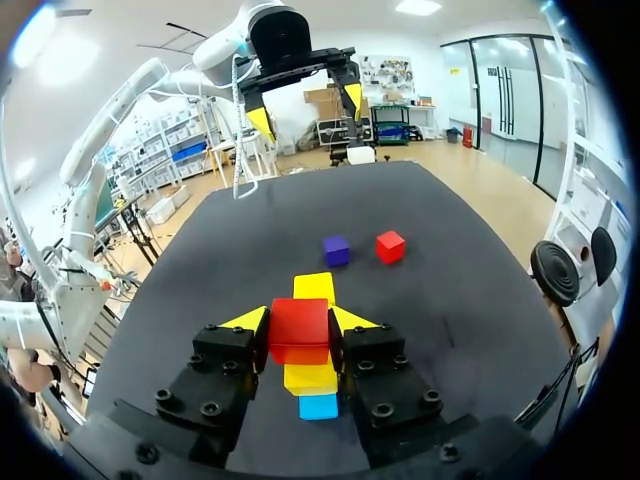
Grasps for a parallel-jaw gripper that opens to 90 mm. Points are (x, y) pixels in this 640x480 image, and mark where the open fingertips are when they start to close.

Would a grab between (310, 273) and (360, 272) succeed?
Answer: No

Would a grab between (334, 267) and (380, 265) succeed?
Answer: No

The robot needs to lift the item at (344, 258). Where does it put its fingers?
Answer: [[318, 258], [354, 250]]

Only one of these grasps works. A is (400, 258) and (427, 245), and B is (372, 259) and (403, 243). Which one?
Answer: B

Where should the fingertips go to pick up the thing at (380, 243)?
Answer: [[375, 237], [402, 268]]

